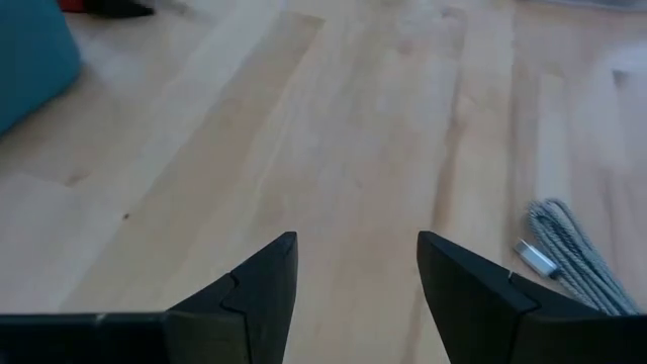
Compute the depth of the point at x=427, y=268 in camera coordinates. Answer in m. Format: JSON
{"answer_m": 0.097}

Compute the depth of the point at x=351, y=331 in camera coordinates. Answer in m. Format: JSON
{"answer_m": 0.193}

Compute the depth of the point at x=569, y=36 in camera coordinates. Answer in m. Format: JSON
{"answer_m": 0.344}

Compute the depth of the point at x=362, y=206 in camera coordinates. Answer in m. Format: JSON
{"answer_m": 0.232}

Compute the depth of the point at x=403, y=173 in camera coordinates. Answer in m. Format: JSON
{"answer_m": 0.243}

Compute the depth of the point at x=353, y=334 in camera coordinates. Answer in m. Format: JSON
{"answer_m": 0.193}

